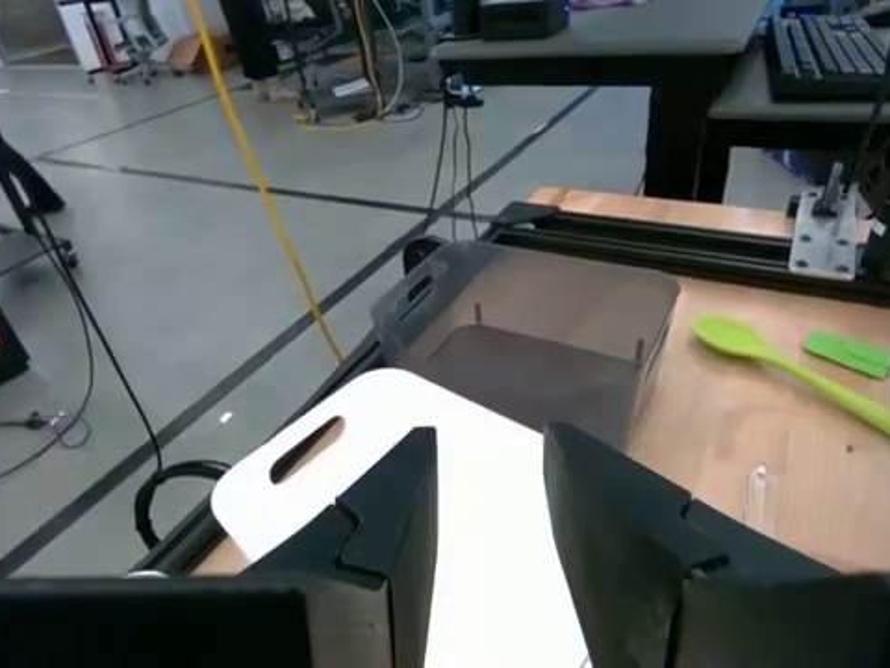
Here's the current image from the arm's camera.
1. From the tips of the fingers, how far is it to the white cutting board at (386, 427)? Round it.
The white cutting board at (386, 427) sits 28 centimeters from the gripper's fingertips.
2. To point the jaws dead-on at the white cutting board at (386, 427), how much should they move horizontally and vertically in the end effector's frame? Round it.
The alignment correction needed for the white cutting board at (386, 427) in the end effector's frame is 4 centimeters left and 13 centimeters down.
